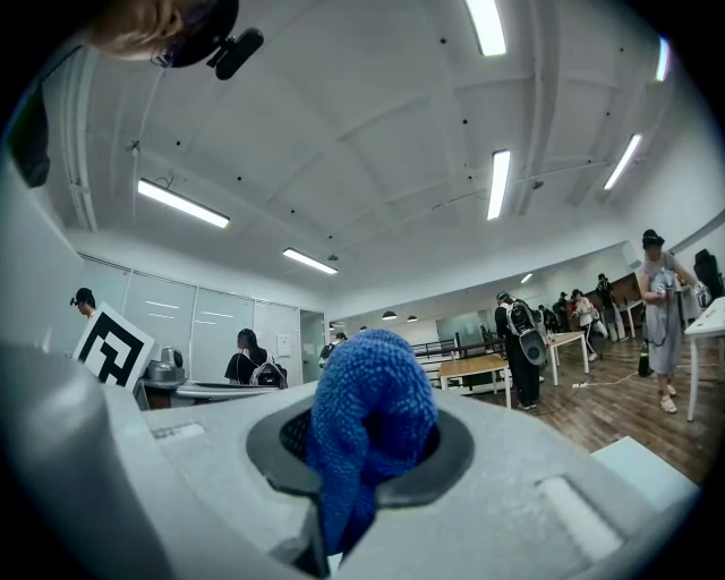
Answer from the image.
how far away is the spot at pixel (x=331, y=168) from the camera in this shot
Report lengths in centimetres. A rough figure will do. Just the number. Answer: 211
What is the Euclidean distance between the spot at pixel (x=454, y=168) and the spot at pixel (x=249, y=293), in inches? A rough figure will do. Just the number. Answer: 163
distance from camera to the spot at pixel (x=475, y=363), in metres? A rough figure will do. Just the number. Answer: 2.39
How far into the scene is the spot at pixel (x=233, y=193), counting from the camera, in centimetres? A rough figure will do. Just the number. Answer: 202
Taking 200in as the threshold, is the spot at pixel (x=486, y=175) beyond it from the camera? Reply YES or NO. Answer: NO
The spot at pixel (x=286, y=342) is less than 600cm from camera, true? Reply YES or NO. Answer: YES
